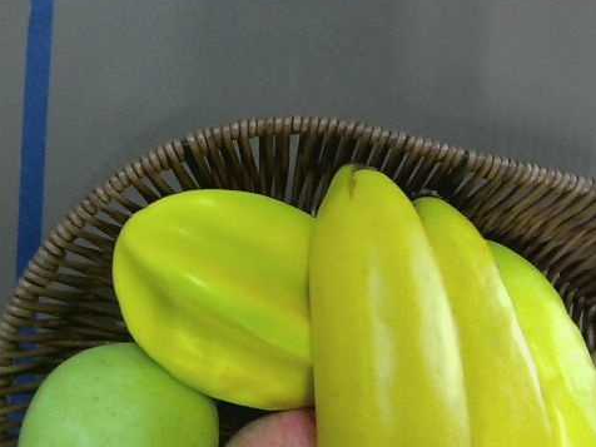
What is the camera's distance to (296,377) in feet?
0.629

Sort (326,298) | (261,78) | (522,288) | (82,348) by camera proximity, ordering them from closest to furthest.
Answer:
(326,298) < (522,288) < (82,348) < (261,78)

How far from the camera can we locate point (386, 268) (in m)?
0.169

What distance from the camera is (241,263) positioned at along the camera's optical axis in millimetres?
185

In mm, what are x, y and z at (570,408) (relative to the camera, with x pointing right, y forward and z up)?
(83, 184, -57)

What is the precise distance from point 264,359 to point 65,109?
136 mm

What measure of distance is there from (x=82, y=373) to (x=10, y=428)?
4.4cm

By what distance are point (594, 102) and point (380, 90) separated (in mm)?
98

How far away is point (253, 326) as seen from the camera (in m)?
0.184

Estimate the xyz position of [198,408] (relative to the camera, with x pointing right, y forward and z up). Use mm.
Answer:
(-34, 195, -63)

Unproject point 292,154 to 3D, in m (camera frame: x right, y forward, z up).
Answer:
(-0.002, 0.230, 0.027)

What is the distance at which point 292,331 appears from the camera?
7.23 inches

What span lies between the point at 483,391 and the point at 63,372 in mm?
136

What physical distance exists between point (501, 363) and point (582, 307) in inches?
4.34

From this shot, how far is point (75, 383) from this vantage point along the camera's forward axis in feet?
0.624

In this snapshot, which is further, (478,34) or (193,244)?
(478,34)

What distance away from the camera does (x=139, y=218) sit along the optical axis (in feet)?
0.612

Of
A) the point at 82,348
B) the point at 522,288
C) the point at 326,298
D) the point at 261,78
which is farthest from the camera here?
the point at 261,78

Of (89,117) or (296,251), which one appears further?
(89,117)

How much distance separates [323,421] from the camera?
171 mm

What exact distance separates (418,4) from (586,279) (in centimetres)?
13.9

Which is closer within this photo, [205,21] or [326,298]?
[326,298]

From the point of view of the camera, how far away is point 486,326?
178mm
